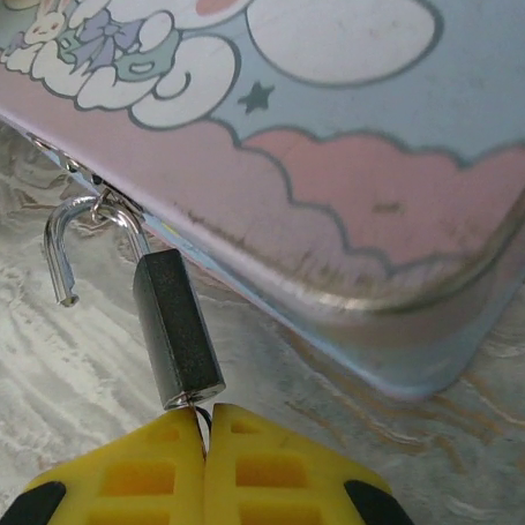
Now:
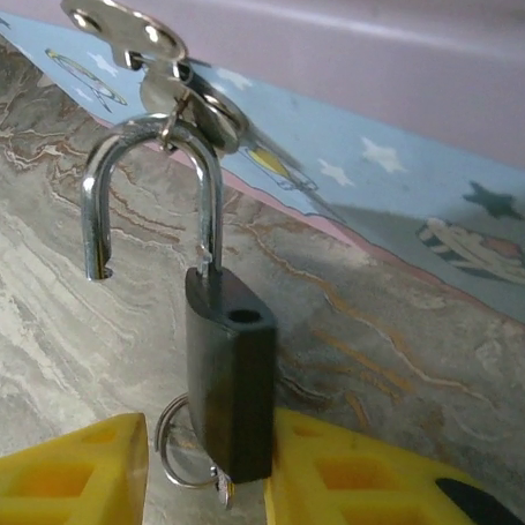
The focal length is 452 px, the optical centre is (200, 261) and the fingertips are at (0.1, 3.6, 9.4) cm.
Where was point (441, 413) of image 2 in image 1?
out of view
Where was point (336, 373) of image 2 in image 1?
[424, 418]
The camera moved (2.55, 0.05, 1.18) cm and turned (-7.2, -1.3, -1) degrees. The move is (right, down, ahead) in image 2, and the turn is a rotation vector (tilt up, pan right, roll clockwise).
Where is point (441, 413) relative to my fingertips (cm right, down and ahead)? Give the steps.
Same point in image 1: out of view, so can't triangulate
Estimated depth ≈ 8.5 cm
Right of the camera = (x - centre x) * depth / focal length = (441 - 200) * 8.5 / 452 = 4.5 cm
Down from the camera = (y - centre y) * depth / focal length = (413 - 261) * 8.5 / 452 = 2.9 cm
Offset = (right, down, depth) - fingertips = (4.5, 2.9, 8.5) - (0.1, 3.6, 9.4) = (4.4, -0.7, -0.9) cm
Between the fingers? maybe
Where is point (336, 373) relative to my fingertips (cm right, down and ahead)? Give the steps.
Same point in image 1: (424, 418)
Lens distortion: small
Without the rotation = (424, 418) rotated by (7.2, 1.3, 1) degrees = (427, 362)
Shift in x = 427 - 336 = 91 px
Pixels from centre = 427 - 200 = 227 px
Depth = (focal length * move right - pixels from centre * move ahead) / shift = (452 * 2.55 - 227 * 1.18) / 91 = (1152.6 - 267.86) / 91 = 884.74 / 91 = 9.7 cm
Right of the camera = (x - centre x) * depth / focal length = (336 - 200) * 9.7 / 452 = 2.9 cm
Down from the camera = (y - centre y) * depth / focal length = (373 - 261) * 9.7 / 452 = 2.4 cm
Offset = (right, down, depth) - fingertips = (2.9, 2.4, 9.7) - (0.1, 3.6, 9.4) = (2.8, -1.2, 0.3) cm
Between the fingers? maybe
